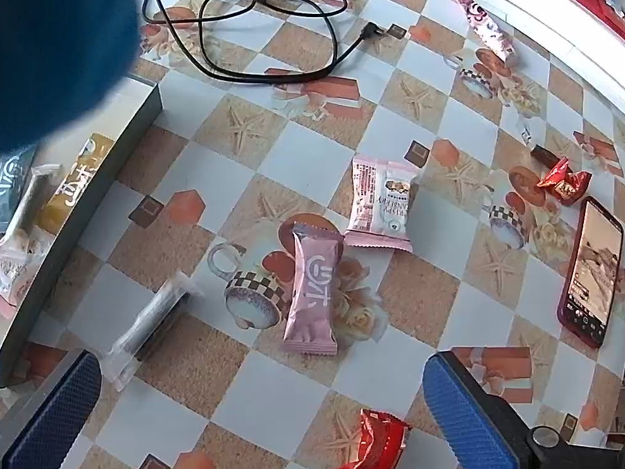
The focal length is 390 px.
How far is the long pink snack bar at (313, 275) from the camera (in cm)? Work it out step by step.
True size ≈ 8.7 cm
Edges: (309, 354), (317, 226)
Apparent size = √((317 - 309)² + (354 - 226)²) = 128 px
Distance from the camera = focal length × true size / apparent size = 390 × 8.7 / 128 = 26.5 cm
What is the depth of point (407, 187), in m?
0.268
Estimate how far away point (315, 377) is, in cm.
23.7
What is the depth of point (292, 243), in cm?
26.6
